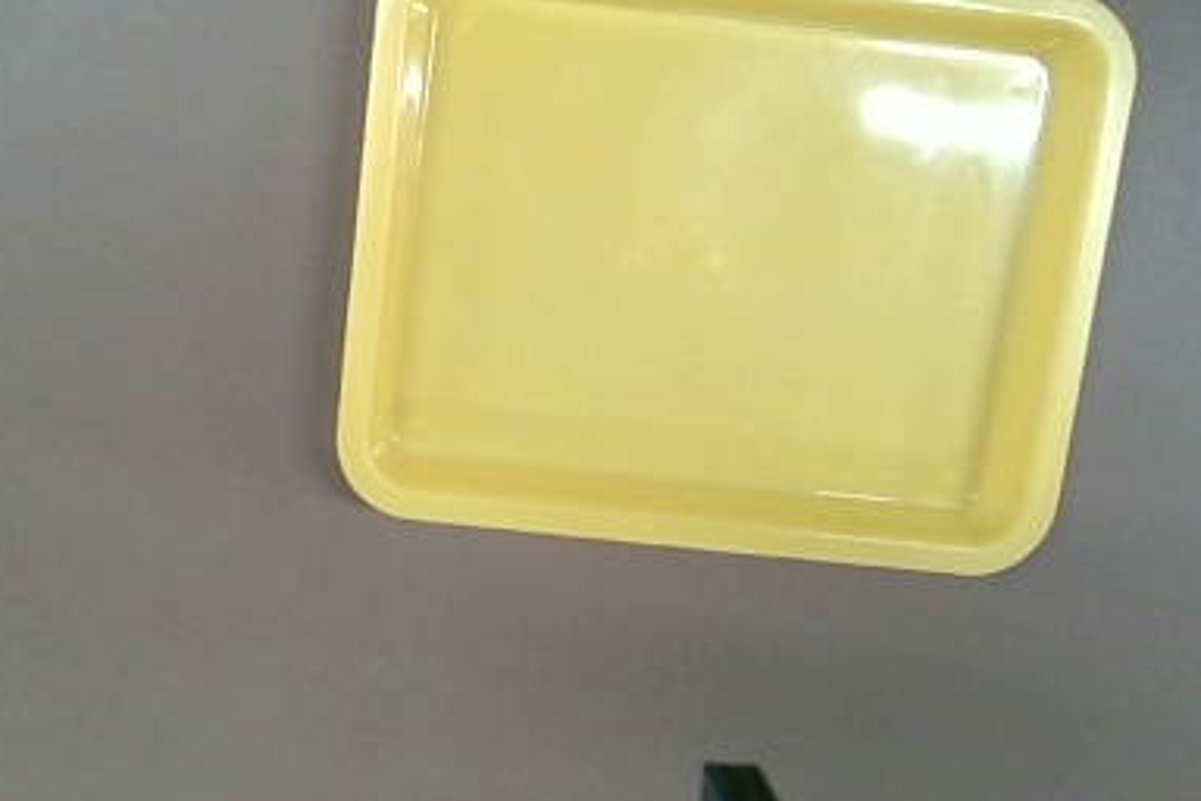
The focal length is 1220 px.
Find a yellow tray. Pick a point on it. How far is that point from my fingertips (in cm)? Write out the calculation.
Where the fingertips would meet: at (356, 786), depth ≈ 16.4 cm
Yellow tray: at (730, 255), depth ≈ 56.7 cm
Forward = object depth - fingertip depth = 56.7 - 16.4 = 40.3 cm
Right of the fingertips ≈ 14.8 cm
Down from the fingertips ≈ -10.2 cm
Distance = √(forward² + right² + down²) = √(40.3² + 14.8² + (-10.2)²) = 44.1 cm
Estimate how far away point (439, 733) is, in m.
0.603
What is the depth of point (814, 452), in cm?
58.1
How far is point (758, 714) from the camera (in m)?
0.600
